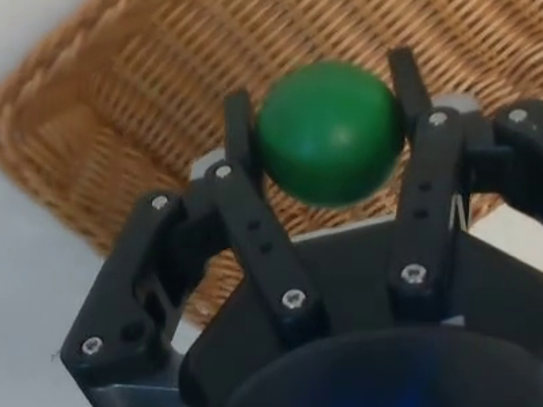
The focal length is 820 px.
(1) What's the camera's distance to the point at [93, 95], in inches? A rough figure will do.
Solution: Looks like 15 in.
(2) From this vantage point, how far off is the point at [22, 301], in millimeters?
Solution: Looks like 482 mm.
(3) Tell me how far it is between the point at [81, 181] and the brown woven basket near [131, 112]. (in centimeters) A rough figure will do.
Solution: It comes to 5 cm.
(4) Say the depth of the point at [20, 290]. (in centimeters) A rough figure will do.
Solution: I'd say 48 cm.
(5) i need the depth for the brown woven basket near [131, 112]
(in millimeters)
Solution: Somewhere near 398 mm.
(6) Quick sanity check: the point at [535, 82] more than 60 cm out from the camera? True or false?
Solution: false
